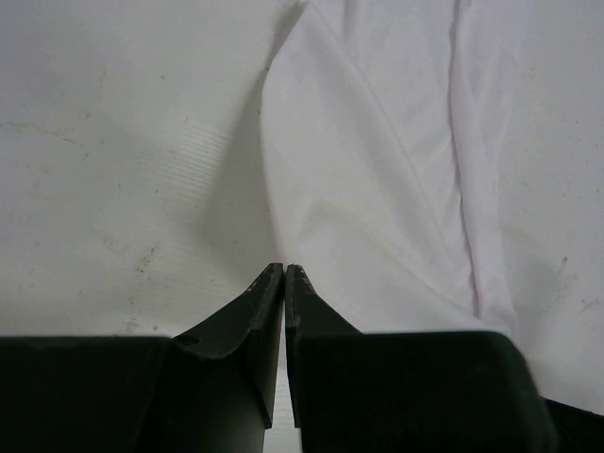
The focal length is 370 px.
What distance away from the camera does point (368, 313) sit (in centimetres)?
28.6

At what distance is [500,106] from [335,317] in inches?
13.88

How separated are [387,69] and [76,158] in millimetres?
226

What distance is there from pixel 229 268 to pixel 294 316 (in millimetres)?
148

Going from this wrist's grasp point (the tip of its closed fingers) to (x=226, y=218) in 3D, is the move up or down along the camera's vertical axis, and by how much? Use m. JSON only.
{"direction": "up", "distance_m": 0.025}

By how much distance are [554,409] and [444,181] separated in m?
0.23

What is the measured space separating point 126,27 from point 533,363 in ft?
1.57

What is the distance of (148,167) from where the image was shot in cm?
20.7

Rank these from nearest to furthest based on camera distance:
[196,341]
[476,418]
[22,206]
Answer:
[476,418] → [196,341] → [22,206]

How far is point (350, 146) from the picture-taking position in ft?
0.89

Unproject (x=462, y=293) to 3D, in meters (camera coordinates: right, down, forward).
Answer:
(0.155, 0.056, 0.337)

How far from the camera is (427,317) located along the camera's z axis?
0.32 metres

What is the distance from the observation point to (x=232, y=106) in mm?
228

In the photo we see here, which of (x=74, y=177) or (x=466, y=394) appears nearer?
(x=466, y=394)

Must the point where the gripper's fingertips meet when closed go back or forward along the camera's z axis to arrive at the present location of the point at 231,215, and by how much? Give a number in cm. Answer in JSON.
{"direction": "forward", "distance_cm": 8.2}

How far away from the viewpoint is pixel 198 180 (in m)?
0.22

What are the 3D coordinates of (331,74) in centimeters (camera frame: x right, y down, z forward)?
(2.6, -11.2, 26.1)

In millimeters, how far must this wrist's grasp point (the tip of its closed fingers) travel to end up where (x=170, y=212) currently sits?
97

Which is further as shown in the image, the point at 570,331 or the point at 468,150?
the point at 570,331

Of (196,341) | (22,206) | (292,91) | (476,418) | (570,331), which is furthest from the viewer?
(570,331)

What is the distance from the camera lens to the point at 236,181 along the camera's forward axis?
0.23m

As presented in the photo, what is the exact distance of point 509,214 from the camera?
0.36 m

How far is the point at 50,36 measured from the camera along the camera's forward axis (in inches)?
7.21

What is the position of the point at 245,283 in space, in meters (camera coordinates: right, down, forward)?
(-0.032, 0.033, 0.237)

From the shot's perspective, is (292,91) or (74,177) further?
(292,91)

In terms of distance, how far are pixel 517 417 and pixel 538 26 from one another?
1.554ft

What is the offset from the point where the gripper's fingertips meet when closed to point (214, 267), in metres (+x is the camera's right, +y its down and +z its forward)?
(-0.045, 0.005, 0.078)
